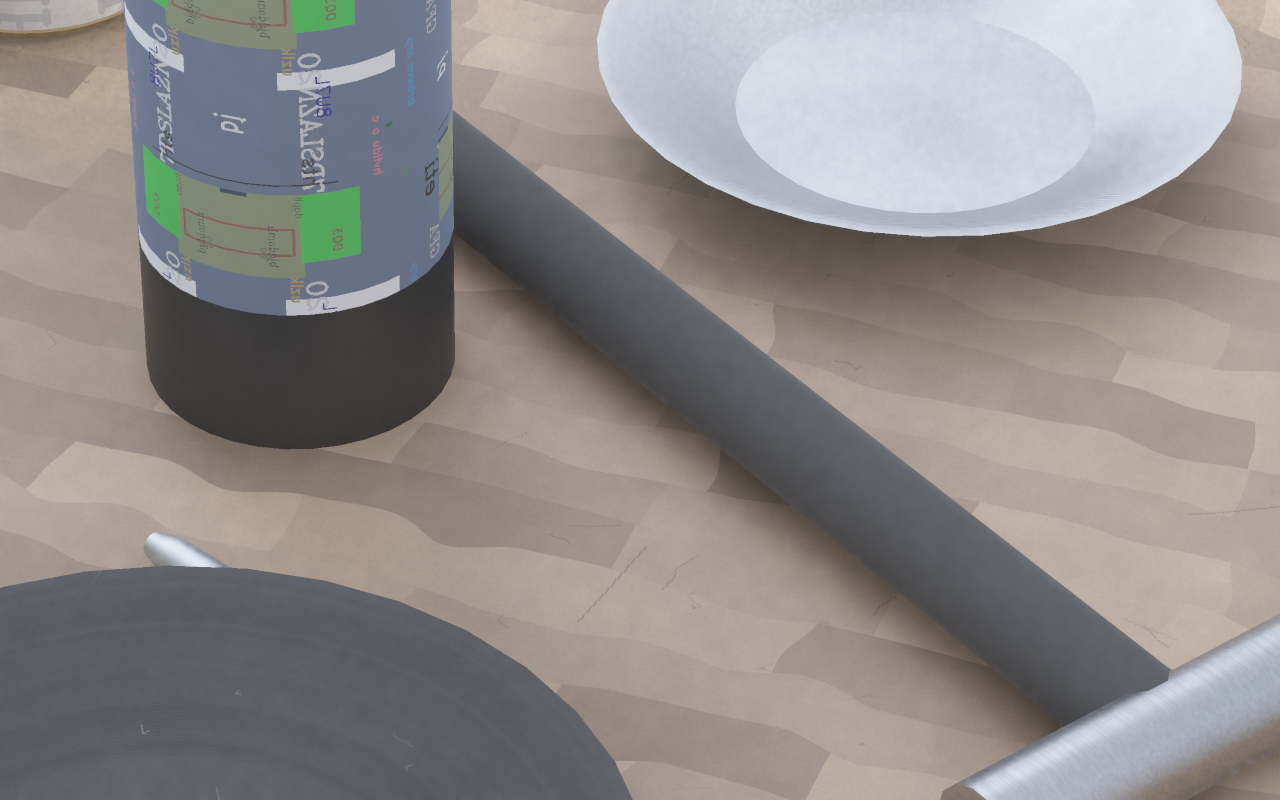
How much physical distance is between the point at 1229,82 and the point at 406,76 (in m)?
0.251

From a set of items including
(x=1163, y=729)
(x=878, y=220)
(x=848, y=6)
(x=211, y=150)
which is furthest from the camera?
(x=848, y=6)

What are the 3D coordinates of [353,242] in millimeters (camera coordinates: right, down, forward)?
(-67, -37, 1061)

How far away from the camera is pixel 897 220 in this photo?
1.156 metres

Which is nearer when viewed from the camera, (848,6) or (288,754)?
(288,754)

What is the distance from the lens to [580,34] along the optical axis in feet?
4.072

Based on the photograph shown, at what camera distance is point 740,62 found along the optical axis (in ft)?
4.009

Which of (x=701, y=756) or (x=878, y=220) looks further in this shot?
(x=878, y=220)

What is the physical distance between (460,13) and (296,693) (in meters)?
0.297

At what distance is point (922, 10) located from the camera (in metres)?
1.245

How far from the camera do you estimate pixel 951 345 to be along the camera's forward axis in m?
1.131

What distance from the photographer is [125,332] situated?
3.709 ft

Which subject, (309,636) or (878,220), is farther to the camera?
(878,220)

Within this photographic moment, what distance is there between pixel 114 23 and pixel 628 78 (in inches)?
5.96

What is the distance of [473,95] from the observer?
121.7 cm

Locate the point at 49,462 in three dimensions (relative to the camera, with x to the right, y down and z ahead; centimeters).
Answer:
(-14.1, 1.5, 108.9)

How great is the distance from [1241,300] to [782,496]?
0.150 metres

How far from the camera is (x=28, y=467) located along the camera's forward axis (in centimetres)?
108.7

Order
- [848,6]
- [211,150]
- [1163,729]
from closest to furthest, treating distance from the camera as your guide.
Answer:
[1163,729], [211,150], [848,6]

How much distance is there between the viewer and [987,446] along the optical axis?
3.606ft

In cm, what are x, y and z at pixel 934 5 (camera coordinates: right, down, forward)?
(8.1, -10.8, 124.6)

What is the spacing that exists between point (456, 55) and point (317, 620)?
0.260 m

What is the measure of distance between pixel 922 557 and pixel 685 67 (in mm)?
222
